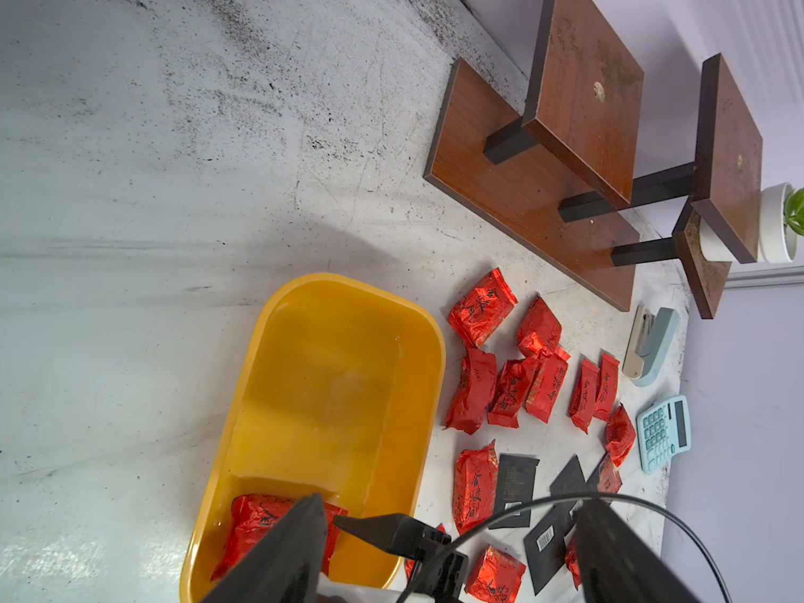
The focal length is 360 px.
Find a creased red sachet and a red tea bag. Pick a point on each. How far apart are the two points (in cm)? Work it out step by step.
Creased red sachet: pixel (519, 371), depth ≈ 46.7 cm
Red tea bag: pixel (483, 307), depth ≈ 43.6 cm
Gap in the image plane ≈ 9.1 cm
Depth gap = 46.7 - 43.6 = 3.1 cm
Distance = sqrt(gap in the image plane^2 + depth gap^2) = sqrt(9.1^2 + 3.1^2) = 9.6 cm
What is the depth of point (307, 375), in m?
0.33
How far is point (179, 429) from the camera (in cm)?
27.3
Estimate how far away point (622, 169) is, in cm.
36.2
